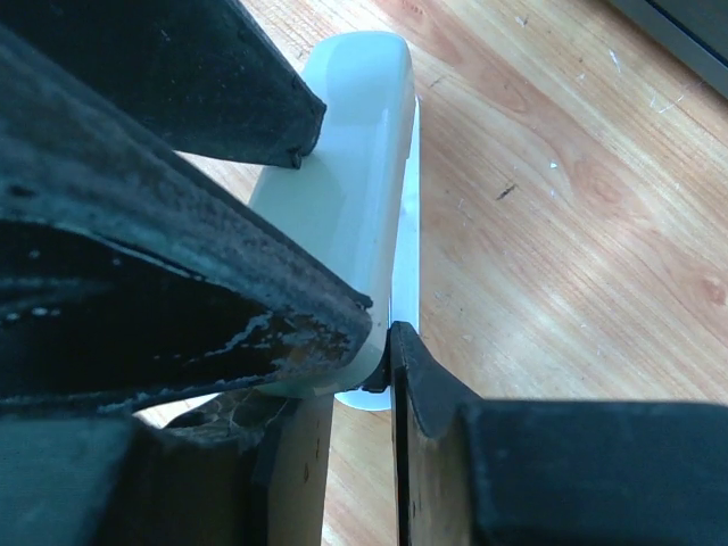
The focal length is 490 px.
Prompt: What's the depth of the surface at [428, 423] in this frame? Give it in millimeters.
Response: approximately 70 mm

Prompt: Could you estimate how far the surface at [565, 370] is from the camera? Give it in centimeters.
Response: approximately 15.4 cm

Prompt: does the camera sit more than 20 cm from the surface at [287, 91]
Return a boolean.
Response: false

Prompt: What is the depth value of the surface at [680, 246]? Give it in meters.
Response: approximately 0.150 m

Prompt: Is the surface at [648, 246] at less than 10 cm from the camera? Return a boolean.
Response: false

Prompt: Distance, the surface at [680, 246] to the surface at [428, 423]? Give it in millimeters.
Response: approximately 125 mm

